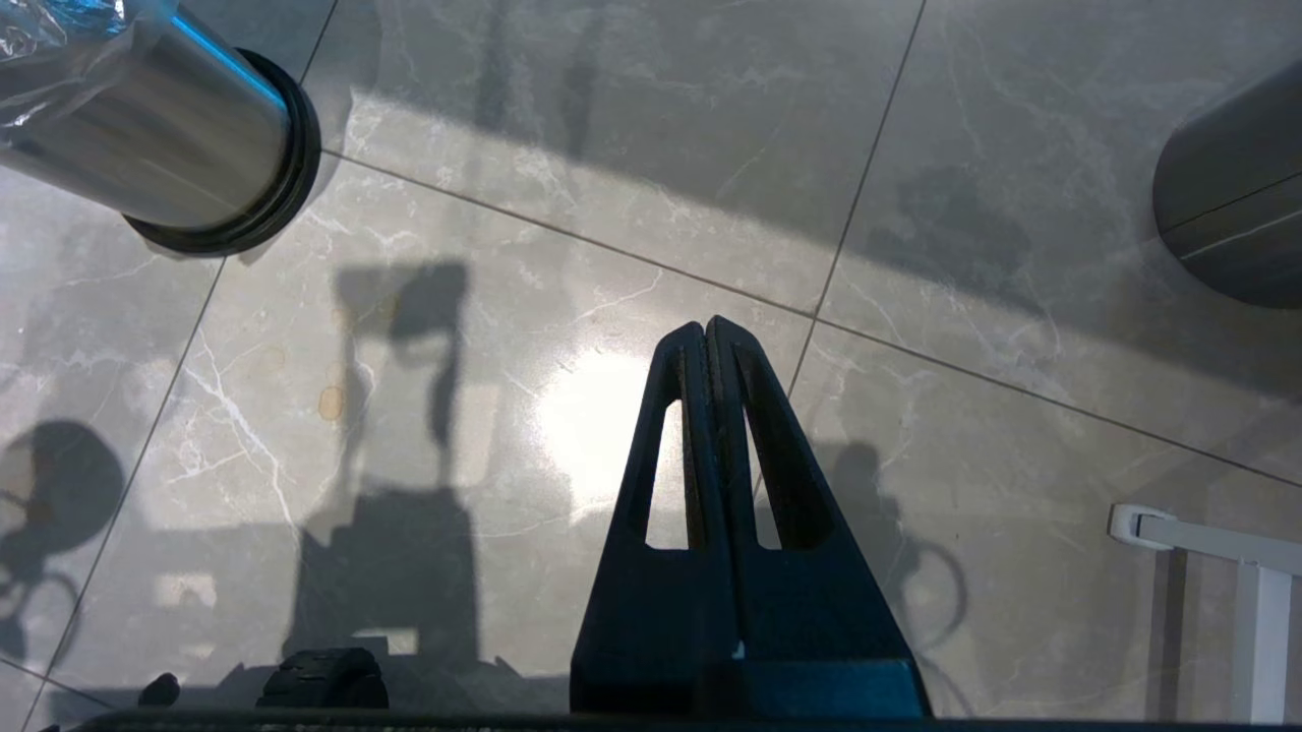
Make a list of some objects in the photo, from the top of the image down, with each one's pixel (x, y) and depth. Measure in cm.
1. metal trash can: [136, 109], 48.3 cm
2. metal trash can: [1227, 190], 54.9 cm
3. white metal frame: [1266, 567], 42.7 cm

